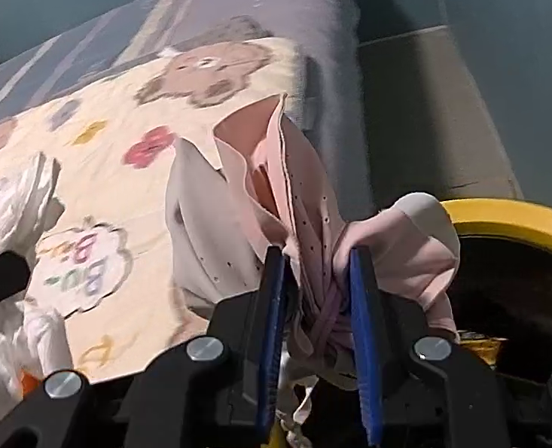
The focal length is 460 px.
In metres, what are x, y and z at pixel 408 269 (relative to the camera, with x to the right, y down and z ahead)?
(0.039, 0.014, 0.133)

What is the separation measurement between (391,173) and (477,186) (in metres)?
0.24

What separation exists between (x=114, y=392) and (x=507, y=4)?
870 mm

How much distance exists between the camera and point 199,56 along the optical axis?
29.27 inches

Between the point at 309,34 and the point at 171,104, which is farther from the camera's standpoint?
the point at 309,34

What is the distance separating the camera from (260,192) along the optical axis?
134 mm

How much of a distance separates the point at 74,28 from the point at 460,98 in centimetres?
155.2

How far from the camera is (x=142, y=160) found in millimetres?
595

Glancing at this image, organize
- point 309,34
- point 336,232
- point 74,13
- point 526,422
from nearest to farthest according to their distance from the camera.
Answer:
point 526,422
point 336,232
point 309,34
point 74,13

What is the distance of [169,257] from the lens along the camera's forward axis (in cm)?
44.8

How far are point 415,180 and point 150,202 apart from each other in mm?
782

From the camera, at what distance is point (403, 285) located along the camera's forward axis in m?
0.13

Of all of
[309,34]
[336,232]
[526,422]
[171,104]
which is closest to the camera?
[526,422]

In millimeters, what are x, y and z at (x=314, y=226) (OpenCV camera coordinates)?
(11, 1, 134)

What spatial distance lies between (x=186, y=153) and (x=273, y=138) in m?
0.04

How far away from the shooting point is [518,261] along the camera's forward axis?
317 mm

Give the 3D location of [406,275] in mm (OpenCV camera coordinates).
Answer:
(38, 16, 133)

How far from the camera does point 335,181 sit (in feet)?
1.83

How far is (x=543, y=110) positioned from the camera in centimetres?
65.7

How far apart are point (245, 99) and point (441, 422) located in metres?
0.58

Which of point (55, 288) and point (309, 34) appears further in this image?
point (309, 34)

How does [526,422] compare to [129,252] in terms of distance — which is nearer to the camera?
[526,422]

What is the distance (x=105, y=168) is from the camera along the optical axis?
62.5 centimetres
